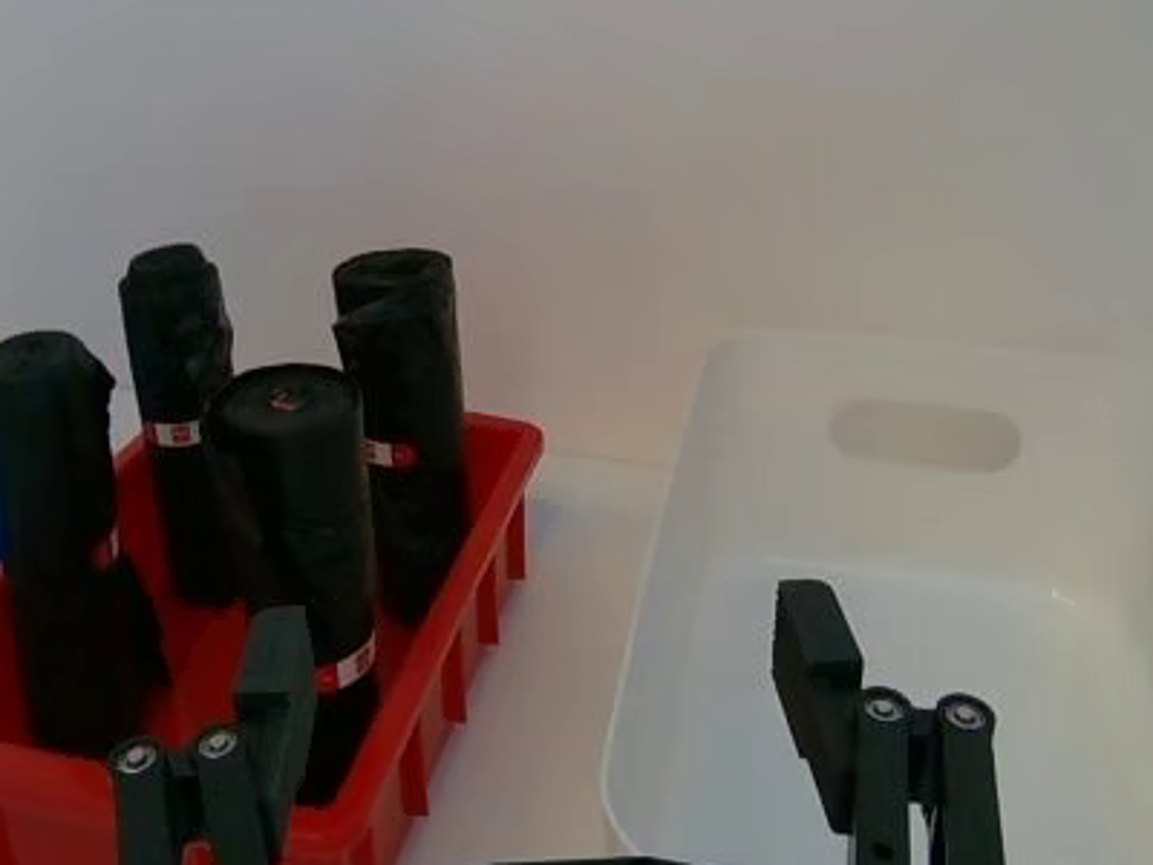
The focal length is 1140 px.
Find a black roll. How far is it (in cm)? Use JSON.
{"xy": [90, 641], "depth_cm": 39.5}
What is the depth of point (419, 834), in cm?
39.4
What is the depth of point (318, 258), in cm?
62.5
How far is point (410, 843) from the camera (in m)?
0.390
